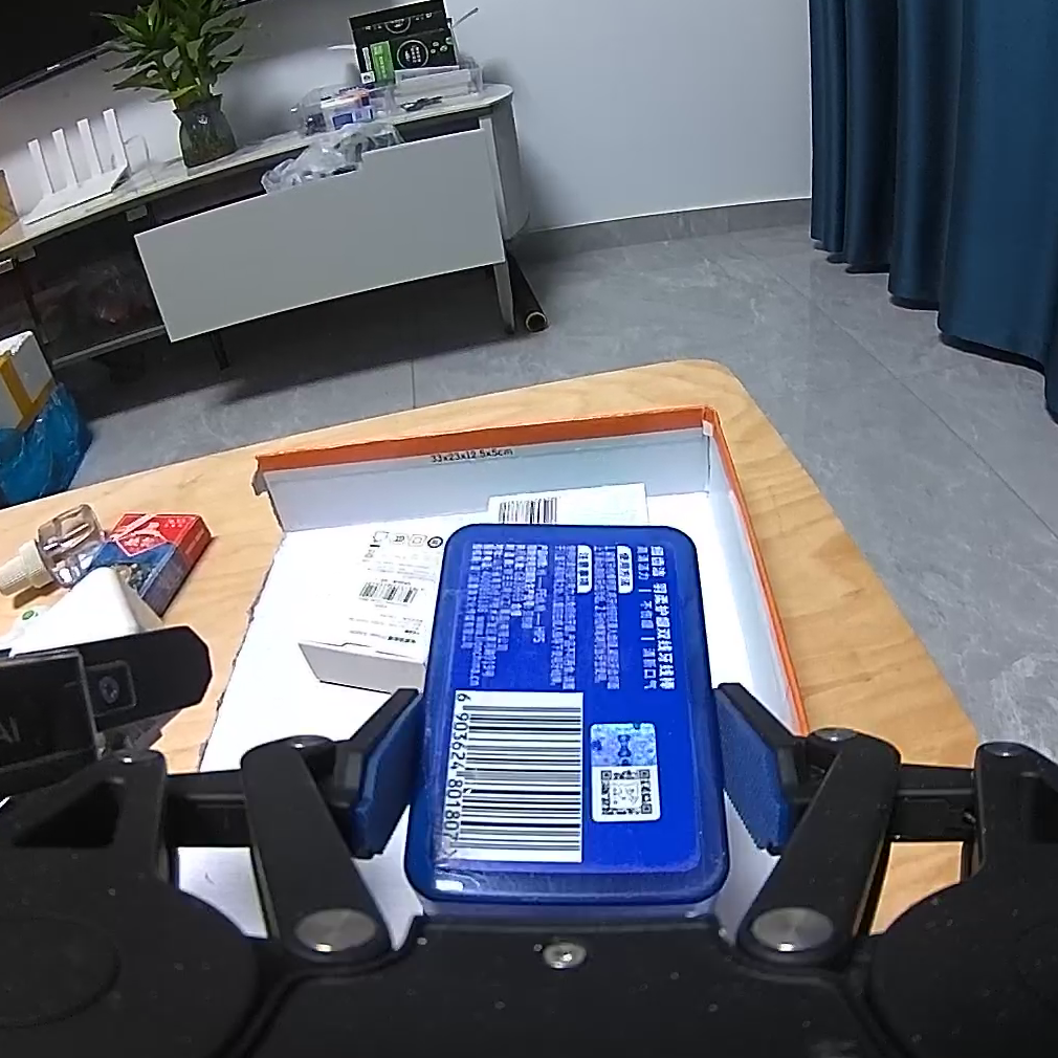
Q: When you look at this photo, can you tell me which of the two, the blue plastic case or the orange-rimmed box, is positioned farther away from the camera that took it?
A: The orange-rimmed box
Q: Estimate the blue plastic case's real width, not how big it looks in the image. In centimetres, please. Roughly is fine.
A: 5 centimetres
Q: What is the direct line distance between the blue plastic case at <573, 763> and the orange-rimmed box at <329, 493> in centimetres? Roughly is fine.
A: 29 centimetres
